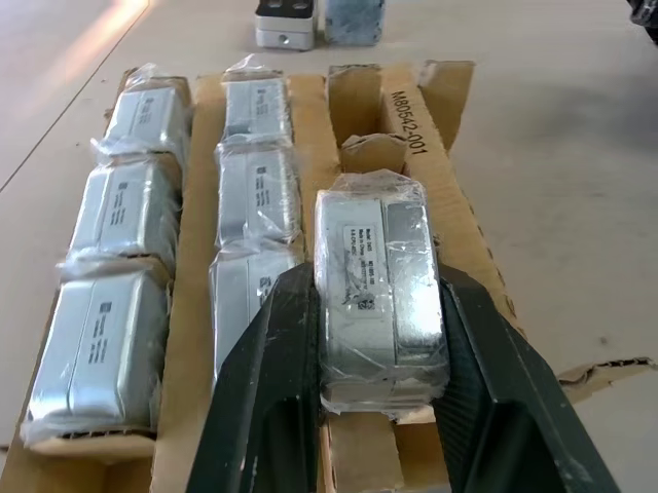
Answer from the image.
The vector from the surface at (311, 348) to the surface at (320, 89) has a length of 6.1 inches.
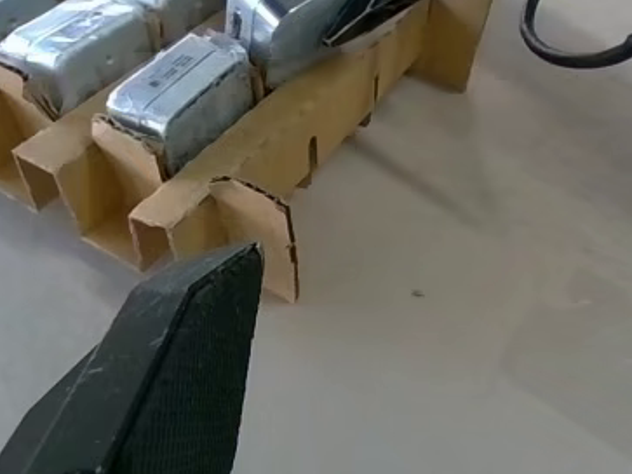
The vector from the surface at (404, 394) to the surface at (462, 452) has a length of 0.9 inches.
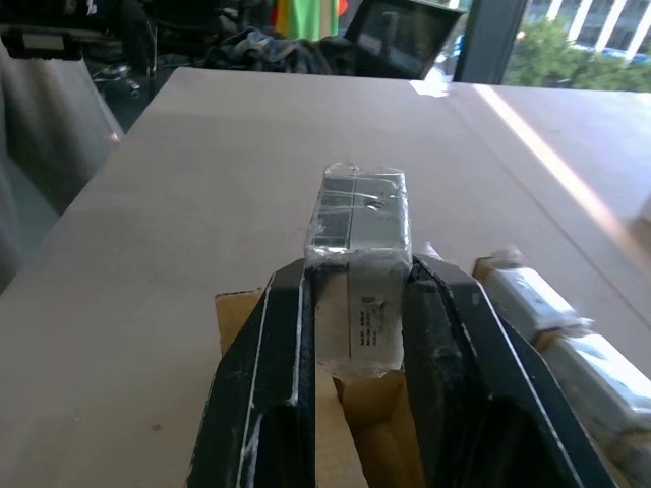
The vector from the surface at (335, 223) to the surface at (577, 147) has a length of 17.5 inches.
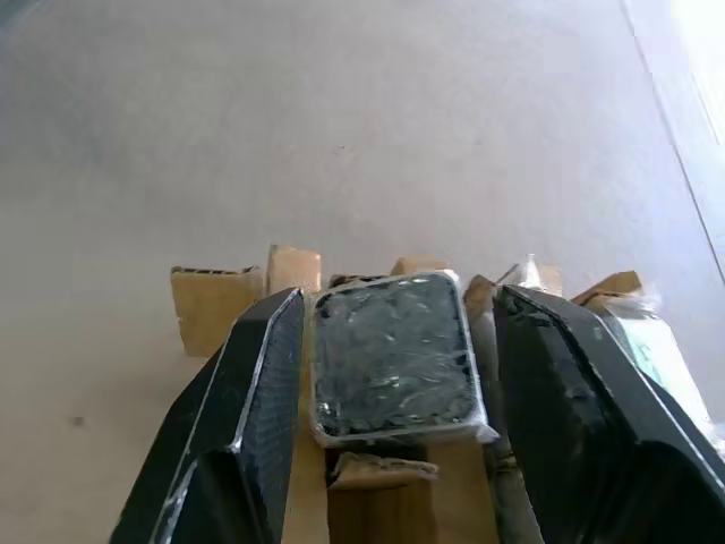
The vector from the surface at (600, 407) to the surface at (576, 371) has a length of 0.3 inches.
